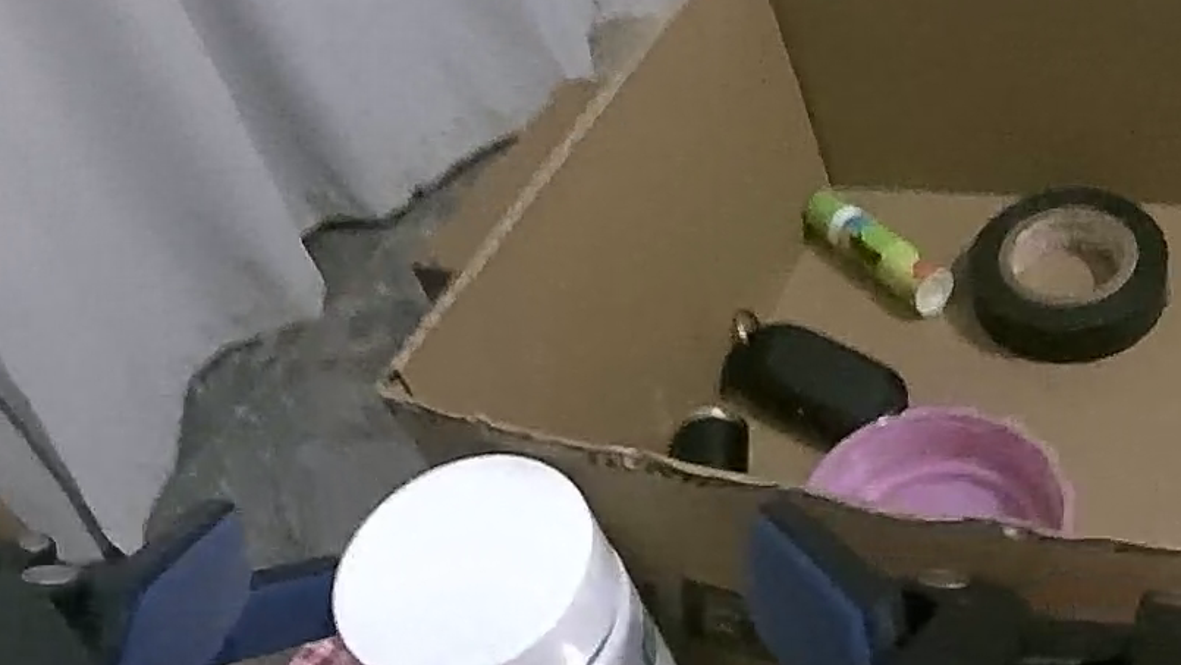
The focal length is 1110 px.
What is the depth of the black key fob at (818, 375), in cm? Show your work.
True span ~ 3.1 cm
Opposite edges: (791, 431), (837, 339)
Span in the image = sqrt((837 - 791)**2 + (431 - 339)**2) = 103 px
Distance from the camera = focal length * true span / span in the image = 1110 * 3.1 / 103 = 33.4 cm
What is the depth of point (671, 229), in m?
0.312
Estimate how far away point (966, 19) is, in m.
0.322
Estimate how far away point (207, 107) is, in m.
1.176
